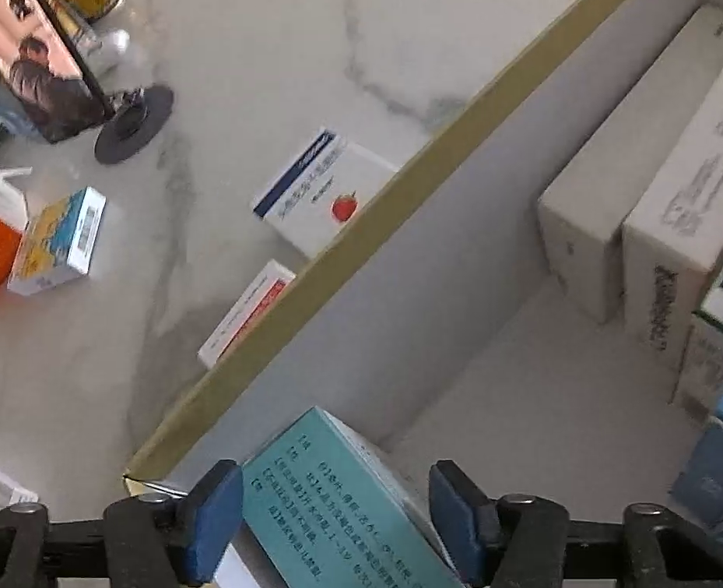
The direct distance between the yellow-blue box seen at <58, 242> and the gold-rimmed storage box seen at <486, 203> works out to 32.7cm.
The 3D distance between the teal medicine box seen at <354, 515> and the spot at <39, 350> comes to 32.0cm.
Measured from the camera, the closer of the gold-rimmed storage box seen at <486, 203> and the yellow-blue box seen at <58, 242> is the gold-rimmed storage box.
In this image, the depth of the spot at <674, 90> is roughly 18.9cm.
